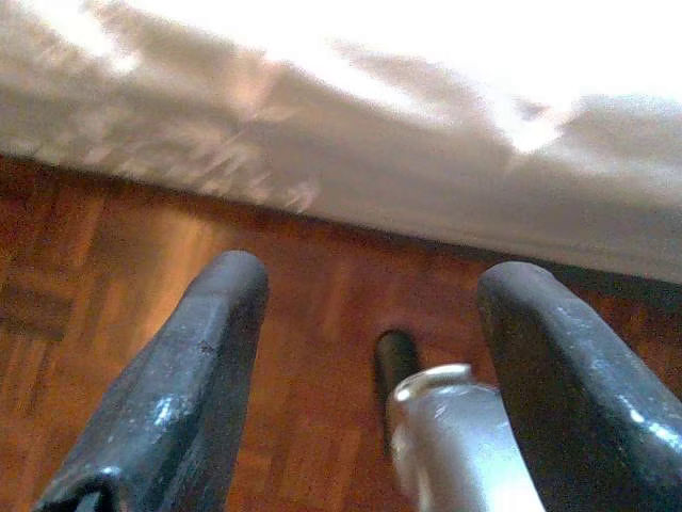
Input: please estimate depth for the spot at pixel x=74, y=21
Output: roughly 288 mm
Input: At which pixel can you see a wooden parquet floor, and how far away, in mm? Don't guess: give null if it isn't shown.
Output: x=128, y=278, 721 mm
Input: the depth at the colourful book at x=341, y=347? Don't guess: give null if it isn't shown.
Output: null
